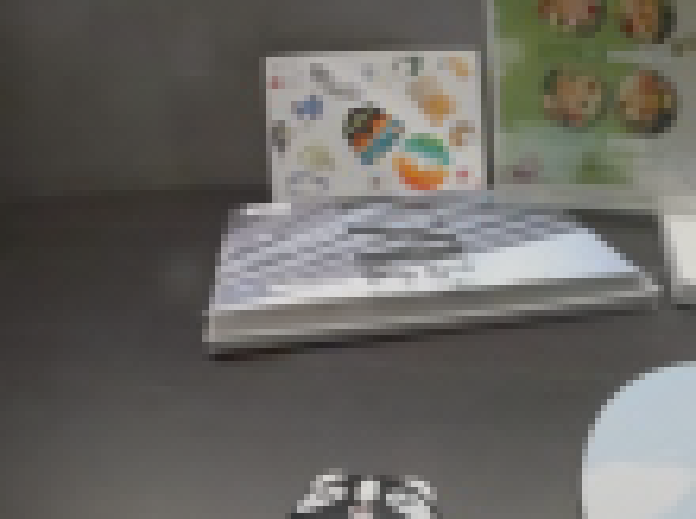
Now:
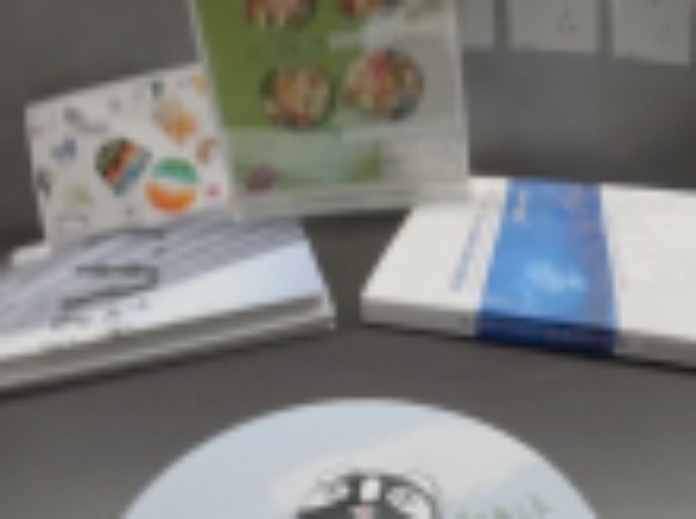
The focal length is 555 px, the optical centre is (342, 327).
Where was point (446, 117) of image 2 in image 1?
[690, 139]
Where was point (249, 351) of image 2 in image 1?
[592, 318]
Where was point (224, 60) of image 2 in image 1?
[514, 50]
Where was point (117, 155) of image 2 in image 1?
[366, 122]
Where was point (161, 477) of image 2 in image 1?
[591, 421]
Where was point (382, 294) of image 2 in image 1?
out of view
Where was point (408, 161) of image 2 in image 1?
[653, 173]
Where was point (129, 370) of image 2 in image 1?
[479, 327]
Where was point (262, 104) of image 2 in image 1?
[541, 98]
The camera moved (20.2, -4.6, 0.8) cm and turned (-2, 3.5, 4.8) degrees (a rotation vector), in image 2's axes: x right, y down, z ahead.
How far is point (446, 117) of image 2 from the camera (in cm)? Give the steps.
In image 1: (690, 139)
Lens distortion: too large to triangulate
Estimated depth: about 43.0 cm
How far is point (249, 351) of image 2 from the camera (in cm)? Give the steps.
In image 1: (592, 318)
Lens distortion: too large to triangulate
Estimated depth: about 34.5 cm
